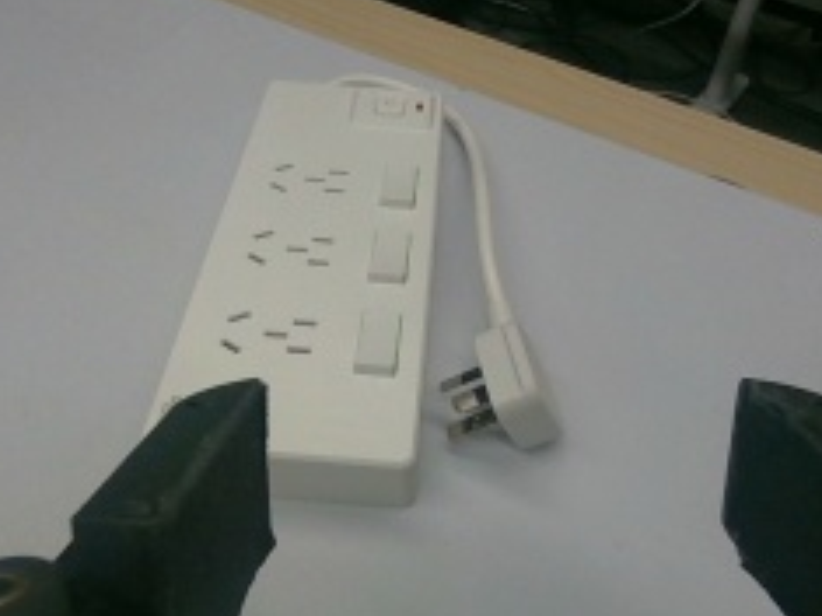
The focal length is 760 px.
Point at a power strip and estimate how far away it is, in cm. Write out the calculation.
Position in the image: (309, 306)
Edges: (197, 282), (427, 300)
Size in pixels = sqrt((427 - 197)^2 + (300 - 282)^2) = 231 px
Real size: about 8.5 cm
Distance from the camera = focal length * real size / size in pixels = 760 * 8.5 / 231 = 28.0 cm
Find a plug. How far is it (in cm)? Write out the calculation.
Position in the image: (498, 393)
Edges: (480, 333), (504, 432)
Size in pixels = sqrt((504 - 480)^2 + (432 - 333)^2) = 102 px
Real size: about 3.5 cm
Distance from the camera = focal length * real size / size in pixels = 760 * 3.5 / 102 = 26.1 cm
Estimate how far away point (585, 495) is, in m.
0.258
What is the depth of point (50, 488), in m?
0.249
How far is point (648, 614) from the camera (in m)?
0.232
